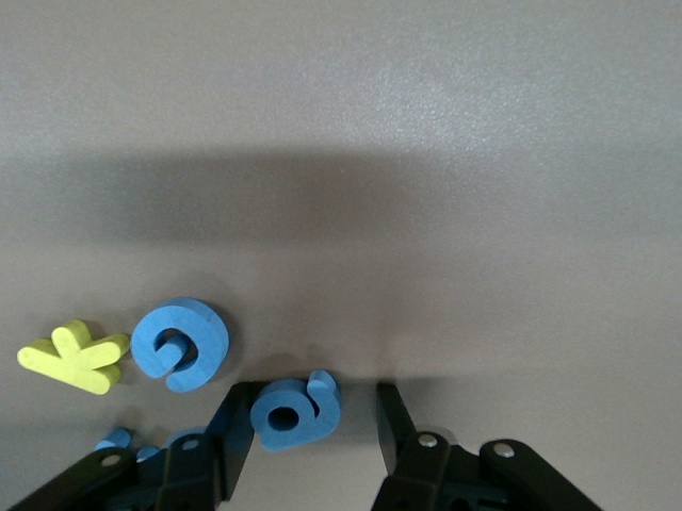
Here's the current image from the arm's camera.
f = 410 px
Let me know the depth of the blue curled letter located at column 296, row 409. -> 6in
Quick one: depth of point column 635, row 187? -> 5in
